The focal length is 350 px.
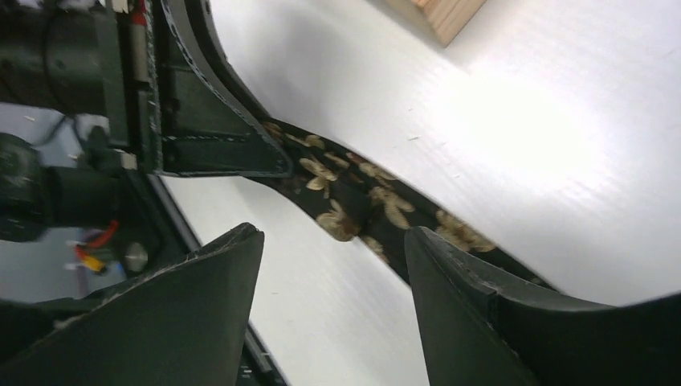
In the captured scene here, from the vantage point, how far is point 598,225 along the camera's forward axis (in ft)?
0.549

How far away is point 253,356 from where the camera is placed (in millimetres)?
280

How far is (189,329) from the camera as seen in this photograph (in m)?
0.079

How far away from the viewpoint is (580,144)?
173mm

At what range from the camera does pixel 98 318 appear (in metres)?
0.049

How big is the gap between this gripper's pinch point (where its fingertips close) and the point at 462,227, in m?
0.089

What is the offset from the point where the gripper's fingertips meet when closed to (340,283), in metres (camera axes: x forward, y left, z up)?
(0.091, -0.004, -0.045)

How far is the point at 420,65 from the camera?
219 mm

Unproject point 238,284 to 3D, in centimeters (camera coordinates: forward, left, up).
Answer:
(11.6, 3.4, -3.1)

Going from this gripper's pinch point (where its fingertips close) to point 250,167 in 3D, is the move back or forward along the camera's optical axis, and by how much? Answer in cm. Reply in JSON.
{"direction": "forward", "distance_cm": 6.7}

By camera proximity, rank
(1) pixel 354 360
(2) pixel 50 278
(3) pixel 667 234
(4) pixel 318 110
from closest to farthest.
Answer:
(3) pixel 667 234 < (1) pixel 354 360 < (4) pixel 318 110 < (2) pixel 50 278

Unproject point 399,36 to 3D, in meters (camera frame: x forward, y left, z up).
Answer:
(0.228, -0.041, 0.102)

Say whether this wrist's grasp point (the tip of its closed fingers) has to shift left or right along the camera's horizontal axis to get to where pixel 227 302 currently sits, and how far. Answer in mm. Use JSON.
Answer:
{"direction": "left", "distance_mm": 31}

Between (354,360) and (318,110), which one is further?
(318,110)

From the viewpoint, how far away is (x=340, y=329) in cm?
23.9

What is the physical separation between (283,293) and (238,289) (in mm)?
156

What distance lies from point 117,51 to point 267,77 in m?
0.132

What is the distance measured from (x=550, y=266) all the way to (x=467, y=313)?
125 mm

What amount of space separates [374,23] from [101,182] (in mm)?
318

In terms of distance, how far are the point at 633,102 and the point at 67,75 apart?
0.935 feet

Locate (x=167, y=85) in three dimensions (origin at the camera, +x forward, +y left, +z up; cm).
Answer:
(18.4, 9.1, 5.7)

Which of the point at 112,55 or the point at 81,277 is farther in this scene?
the point at 81,277

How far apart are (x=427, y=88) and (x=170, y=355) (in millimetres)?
198

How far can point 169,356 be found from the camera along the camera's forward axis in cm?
6.9

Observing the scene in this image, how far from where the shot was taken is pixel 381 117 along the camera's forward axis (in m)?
0.232

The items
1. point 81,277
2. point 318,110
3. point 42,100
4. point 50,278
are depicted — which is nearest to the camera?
point 42,100

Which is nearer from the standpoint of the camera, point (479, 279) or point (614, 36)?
point (479, 279)
